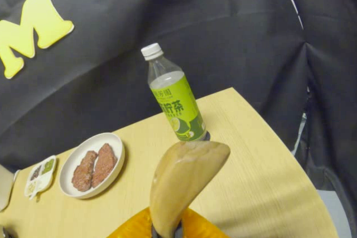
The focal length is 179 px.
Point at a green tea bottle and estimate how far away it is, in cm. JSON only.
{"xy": [174, 99], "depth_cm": 26.9}
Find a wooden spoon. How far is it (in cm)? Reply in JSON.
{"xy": [182, 183], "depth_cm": 8.6}
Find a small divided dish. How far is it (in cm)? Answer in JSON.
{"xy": [40, 177], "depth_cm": 48.6}
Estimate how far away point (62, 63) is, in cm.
49.4
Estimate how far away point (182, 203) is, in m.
0.090
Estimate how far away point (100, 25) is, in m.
0.432
